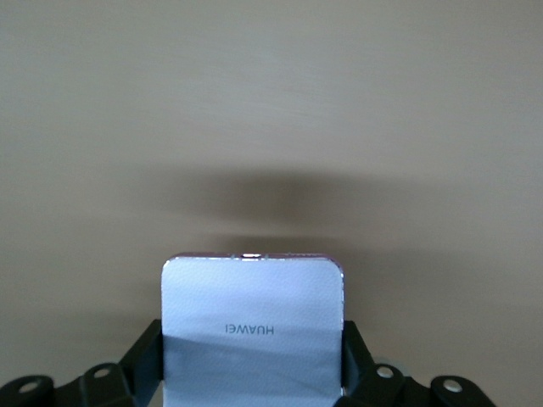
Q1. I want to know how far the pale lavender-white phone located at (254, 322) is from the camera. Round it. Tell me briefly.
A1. Somewhere near 0.13 meters.

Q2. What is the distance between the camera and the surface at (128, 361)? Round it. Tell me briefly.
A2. 0.12 meters from the camera.

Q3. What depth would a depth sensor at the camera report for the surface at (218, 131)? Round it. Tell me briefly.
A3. The camera is 0.20 meters from the surface at (218, 131).

